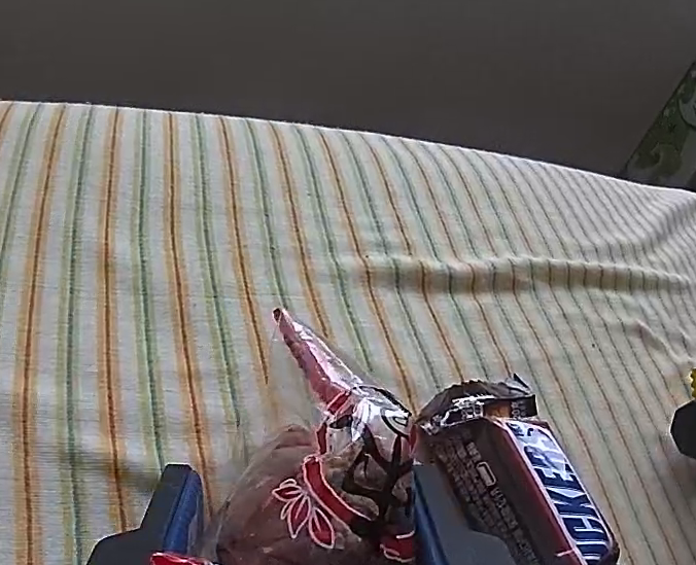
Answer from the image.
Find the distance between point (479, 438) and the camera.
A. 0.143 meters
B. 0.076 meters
A
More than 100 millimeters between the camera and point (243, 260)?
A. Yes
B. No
A
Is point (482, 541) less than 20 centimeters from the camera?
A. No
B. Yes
B
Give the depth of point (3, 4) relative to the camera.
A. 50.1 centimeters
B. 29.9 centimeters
A
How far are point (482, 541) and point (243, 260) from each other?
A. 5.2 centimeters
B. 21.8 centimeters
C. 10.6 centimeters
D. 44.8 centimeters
C
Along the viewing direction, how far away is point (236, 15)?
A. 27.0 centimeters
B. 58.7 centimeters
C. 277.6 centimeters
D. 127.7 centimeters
B
